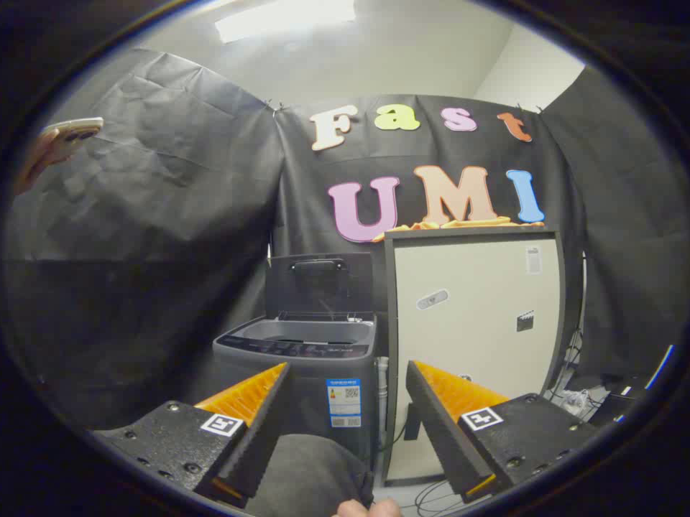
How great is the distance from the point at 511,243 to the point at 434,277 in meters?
0.171

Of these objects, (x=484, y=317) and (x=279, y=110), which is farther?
(x=279, y=110)

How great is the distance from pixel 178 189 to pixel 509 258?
861 mm

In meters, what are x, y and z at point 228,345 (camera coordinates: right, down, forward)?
(-0.263, 0.221, 0.449)

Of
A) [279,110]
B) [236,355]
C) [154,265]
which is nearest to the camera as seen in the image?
[236,355]

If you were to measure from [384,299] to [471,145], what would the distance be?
0.914 meters

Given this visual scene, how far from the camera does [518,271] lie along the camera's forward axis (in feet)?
1.144

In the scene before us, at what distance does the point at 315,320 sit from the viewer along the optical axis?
0.695 metres

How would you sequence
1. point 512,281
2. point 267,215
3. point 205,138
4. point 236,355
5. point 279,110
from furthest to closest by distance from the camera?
point 279,110 → point 267,215 → point 205,138 → point 236,355 → point 512,281

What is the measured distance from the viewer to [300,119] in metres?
1.076

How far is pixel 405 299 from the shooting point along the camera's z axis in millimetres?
387

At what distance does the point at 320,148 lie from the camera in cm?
103.0

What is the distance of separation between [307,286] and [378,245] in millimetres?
368

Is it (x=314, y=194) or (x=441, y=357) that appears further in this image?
(x=314, y=194)

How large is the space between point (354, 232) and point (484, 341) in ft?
2.363

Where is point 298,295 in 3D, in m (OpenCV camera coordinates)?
(-0.148, 0.134, 0.733)

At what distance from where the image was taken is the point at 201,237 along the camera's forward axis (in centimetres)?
63.1

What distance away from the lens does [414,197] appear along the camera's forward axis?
0.905 metres

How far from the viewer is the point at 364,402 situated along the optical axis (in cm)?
39.0

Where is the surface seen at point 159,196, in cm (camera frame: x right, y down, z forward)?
(-52.2, -20.8, 48.8)

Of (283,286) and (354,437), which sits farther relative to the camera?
(283,286)

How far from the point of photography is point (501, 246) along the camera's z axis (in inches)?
14.13

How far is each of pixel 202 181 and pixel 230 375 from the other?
672mm
